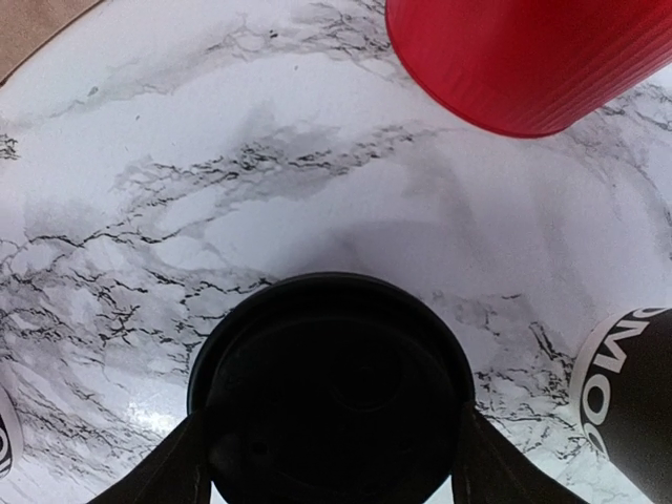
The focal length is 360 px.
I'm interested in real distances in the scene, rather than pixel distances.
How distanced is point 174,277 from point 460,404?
0.109 m

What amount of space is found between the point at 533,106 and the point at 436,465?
117mm

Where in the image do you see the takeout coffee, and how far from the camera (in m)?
(331, 383), 0.087 m

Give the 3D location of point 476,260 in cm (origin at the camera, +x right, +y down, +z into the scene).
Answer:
(5.6, 0.5, 13.0)

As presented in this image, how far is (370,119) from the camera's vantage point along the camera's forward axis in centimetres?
13.2

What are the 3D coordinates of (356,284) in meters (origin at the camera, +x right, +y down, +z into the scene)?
(0.008, 0.009, 0.096)

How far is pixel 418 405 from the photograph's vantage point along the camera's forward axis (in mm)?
86

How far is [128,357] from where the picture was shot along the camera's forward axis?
0.428 ft

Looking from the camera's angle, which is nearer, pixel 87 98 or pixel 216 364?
pixel 216 364

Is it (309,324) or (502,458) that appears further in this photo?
(309,324)

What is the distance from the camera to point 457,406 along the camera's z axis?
8.8 cm

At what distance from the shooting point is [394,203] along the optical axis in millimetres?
131

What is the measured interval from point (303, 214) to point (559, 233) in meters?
0.105

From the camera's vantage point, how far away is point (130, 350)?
0.131m

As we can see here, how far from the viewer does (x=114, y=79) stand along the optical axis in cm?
13.4

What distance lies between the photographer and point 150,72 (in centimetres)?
13.4

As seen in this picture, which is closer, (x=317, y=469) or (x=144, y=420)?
(x=317, y=469)

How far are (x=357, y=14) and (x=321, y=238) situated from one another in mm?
99
